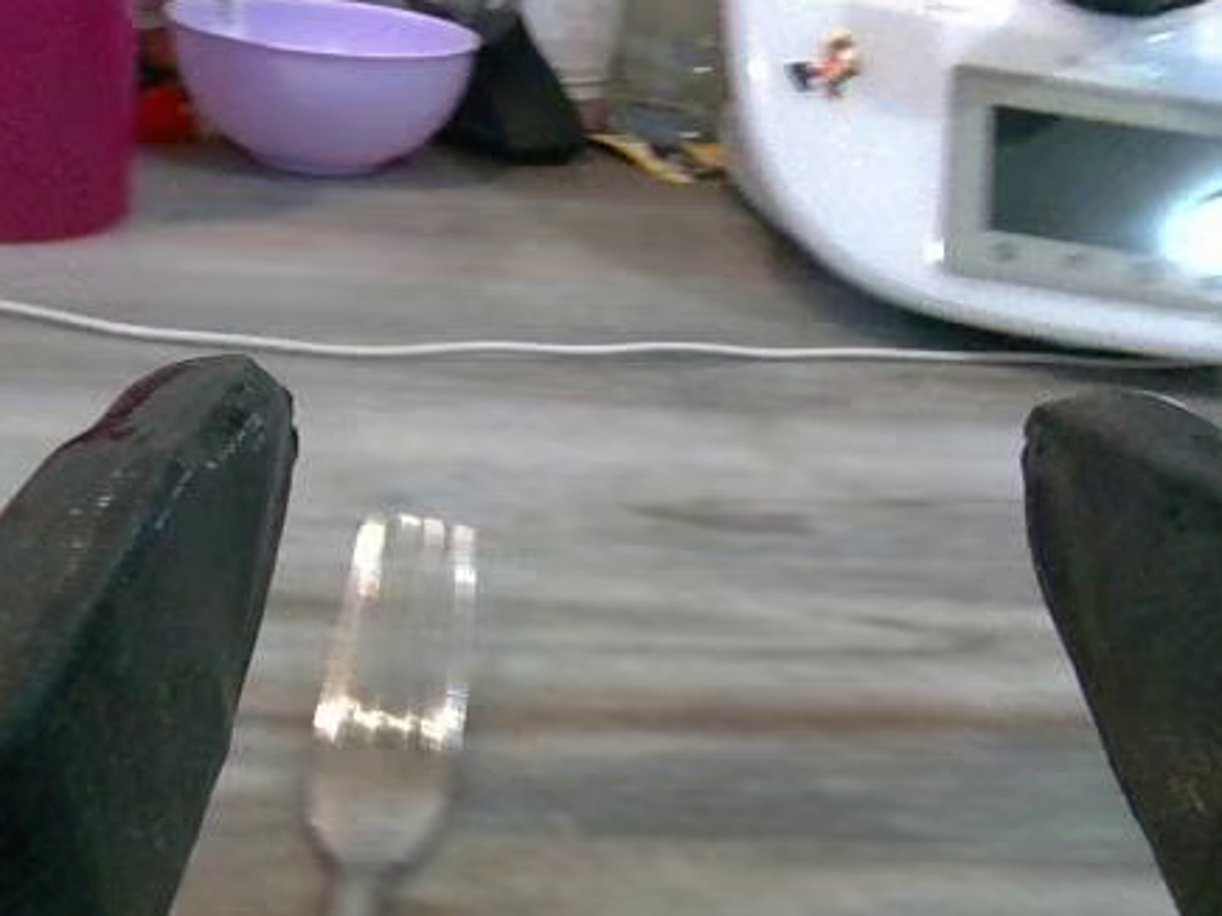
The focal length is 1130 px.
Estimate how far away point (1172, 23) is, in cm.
43.3
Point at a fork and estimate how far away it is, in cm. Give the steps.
Location: (389, 717)
Edges: (309, 773), (449, 787)
Span in pixels = sqrt((449 - 309)**2 + (787 - 773)**2) = 141 px
Real span ~ 2.2 cm
Distance = focal length * real span / span in pixels = 1130 * 2.2 / 141 = 17.6 cm
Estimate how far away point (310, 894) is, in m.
0.157
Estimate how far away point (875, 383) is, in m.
0.346
